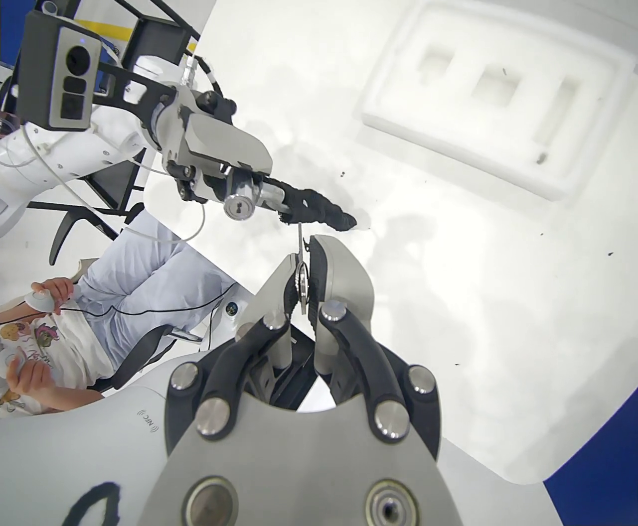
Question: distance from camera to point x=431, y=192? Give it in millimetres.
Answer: 368 mm

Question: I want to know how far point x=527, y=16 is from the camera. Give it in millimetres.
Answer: 276 mm

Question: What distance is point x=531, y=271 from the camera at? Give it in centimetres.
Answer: 32.1 cm

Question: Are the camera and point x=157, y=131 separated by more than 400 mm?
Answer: No

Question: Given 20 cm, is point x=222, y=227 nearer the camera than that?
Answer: No

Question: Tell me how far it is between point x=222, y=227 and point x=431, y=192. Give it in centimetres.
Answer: 41.8 cm

